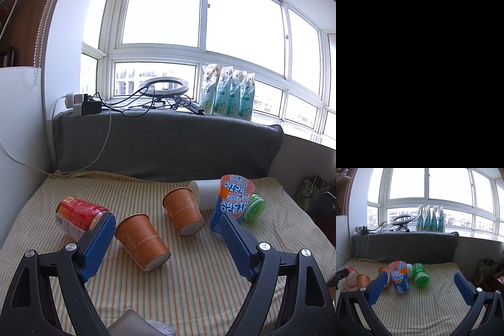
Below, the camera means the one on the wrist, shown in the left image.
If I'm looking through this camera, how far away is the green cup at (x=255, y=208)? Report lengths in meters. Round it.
0.32 m

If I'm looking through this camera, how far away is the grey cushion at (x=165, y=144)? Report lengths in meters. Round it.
0.48 m

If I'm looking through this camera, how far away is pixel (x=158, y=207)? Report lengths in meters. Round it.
0.38 m

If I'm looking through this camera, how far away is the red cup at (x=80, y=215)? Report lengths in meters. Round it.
0.23 m

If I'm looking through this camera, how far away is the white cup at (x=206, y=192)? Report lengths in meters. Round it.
0.34 m

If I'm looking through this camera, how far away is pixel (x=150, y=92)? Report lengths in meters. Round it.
0.66 m

